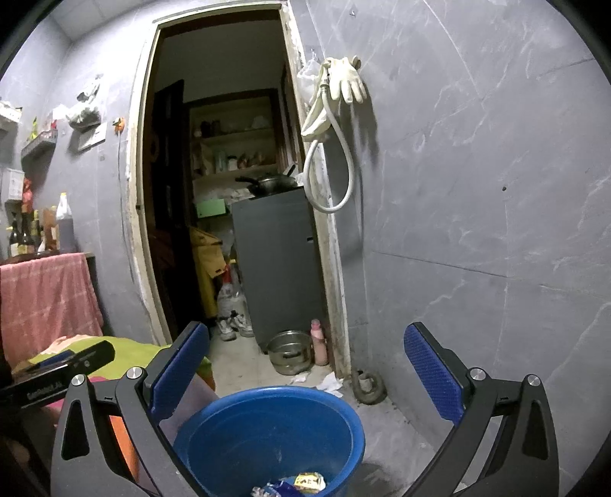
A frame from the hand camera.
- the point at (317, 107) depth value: 26.2 in
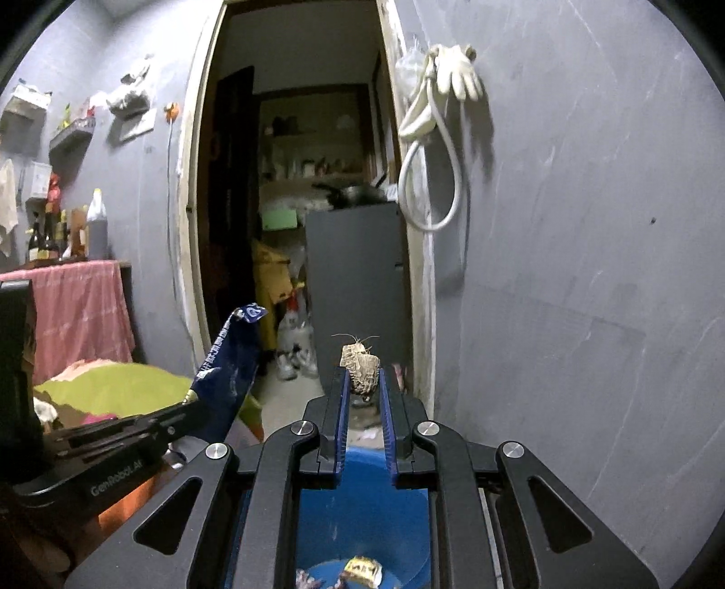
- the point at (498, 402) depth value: 24.0 in
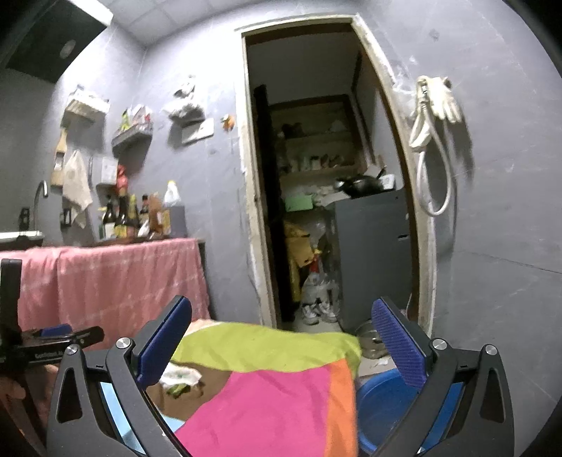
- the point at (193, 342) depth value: 16.4 in
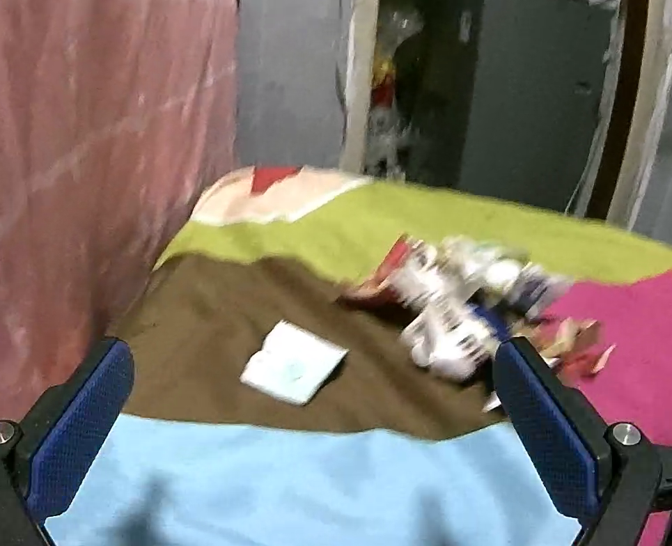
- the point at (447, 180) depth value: 51.2 in
